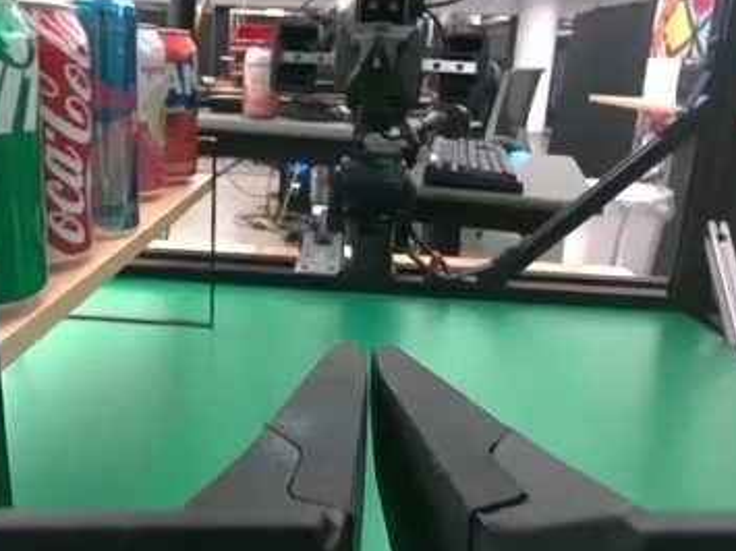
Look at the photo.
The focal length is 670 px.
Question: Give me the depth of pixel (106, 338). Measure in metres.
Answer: 0.645 metres

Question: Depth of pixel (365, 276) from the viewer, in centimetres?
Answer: 82.8 centimetres

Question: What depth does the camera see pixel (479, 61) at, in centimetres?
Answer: 58.5 centimetres

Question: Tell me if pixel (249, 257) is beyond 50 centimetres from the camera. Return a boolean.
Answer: true

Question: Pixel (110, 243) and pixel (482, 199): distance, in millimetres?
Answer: 867 millimetres

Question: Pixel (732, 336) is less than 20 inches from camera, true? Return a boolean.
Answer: false

